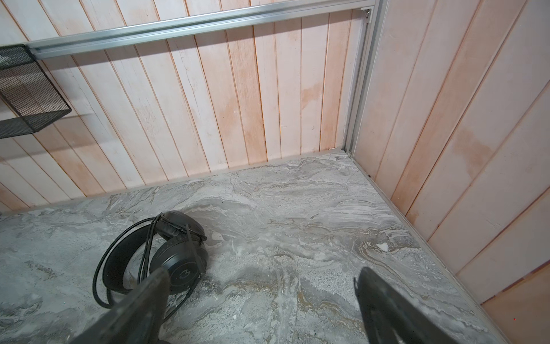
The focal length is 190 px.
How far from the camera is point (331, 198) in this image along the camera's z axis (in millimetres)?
495

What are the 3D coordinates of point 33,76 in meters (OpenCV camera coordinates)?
(-0.474, -0.181, 0.401)

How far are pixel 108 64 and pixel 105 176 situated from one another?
33.6 cm

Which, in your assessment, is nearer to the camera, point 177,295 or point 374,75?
point 177,295

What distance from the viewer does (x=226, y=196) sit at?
0.544 m

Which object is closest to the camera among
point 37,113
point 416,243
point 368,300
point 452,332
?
point 368,300

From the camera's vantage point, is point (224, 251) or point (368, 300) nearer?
point (368, 300)

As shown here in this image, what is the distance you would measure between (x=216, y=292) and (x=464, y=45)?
1.897 ft

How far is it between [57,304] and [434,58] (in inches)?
33.58

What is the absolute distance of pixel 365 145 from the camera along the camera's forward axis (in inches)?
23.36

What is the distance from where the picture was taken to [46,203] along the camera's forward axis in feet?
2.114

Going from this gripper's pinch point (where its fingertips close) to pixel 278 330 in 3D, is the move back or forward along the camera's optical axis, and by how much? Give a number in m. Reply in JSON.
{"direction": "forward", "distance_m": 0.218}

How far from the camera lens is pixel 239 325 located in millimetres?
324

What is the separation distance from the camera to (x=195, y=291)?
0.370 m

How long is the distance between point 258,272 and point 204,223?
185mm

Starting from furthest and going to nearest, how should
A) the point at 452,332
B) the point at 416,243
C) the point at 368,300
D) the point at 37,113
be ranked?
the point at 37,113 → the point at 416,243 → the point at 452,332 → the point at 368,300

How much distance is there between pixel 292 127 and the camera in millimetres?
616

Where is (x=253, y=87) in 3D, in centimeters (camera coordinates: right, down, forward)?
(-2.1, -21.0, 53.4)

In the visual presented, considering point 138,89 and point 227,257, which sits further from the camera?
point 138,89

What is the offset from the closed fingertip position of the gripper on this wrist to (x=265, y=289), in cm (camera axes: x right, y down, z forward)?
(0.8, 16.2, 26.5)

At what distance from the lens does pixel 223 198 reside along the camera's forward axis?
1.773ft

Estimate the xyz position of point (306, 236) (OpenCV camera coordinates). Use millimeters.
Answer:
(100, 142, 426)

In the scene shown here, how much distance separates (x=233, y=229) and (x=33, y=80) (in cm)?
52.2

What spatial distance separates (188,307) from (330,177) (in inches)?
17.36

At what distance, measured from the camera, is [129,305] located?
0.208ft

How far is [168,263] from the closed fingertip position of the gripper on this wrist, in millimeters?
288

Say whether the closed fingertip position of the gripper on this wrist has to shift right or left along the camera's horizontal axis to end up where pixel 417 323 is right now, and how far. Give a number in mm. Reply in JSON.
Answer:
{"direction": "right", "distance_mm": 51}
